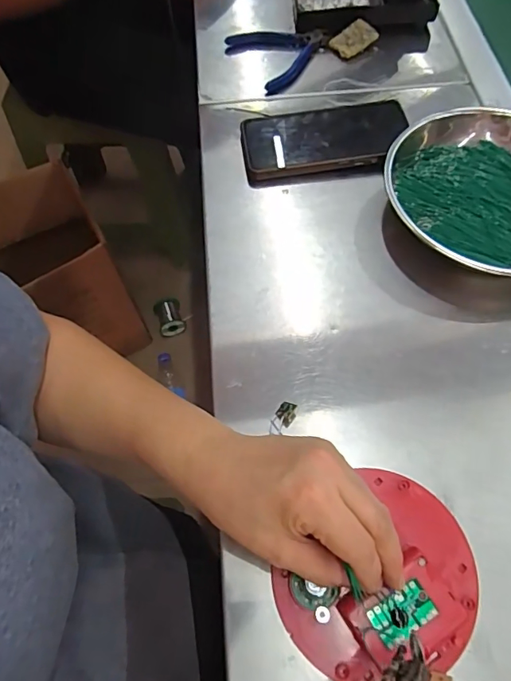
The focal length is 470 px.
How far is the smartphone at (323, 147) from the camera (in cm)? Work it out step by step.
Edges: (242, 152), (408, 126)
Physical size across the view ≈ 16.5 cm
Size in pixels = √((408 - 242)² + (152 - 126)²) = 168 px
Distance = focal length × physical size / size in pixels = 470 × 16.5 / 168 = 46.2 cm
